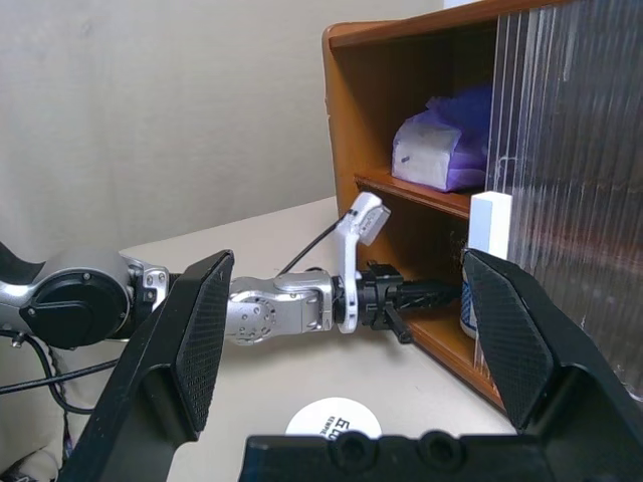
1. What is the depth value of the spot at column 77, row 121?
81.5 cm.
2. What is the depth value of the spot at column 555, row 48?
21.4 cm.
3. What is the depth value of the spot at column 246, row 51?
91.1 cm.
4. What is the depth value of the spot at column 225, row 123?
94.6 cm.
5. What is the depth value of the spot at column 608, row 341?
23.6 cm.
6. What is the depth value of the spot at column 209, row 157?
95.8 cm.
